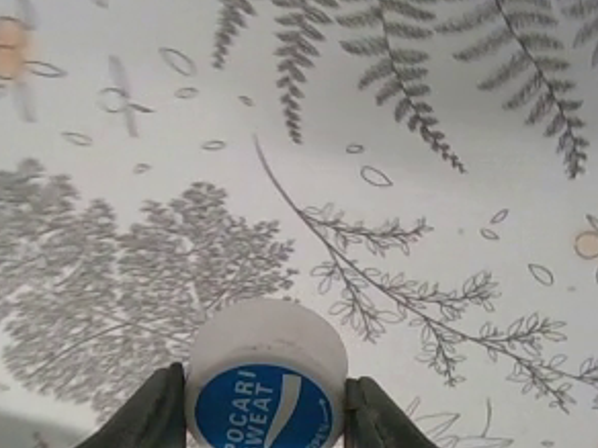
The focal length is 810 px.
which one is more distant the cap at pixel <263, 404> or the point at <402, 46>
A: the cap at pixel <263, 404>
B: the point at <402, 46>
B
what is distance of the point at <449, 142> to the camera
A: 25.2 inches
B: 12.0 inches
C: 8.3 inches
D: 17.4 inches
C
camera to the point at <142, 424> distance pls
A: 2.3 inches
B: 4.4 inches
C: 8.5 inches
B
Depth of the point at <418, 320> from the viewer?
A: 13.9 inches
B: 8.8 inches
B
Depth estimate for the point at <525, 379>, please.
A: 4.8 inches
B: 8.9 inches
B
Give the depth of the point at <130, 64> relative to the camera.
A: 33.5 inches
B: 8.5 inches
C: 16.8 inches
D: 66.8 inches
B
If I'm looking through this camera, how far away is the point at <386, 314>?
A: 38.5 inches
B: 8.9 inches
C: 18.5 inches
B
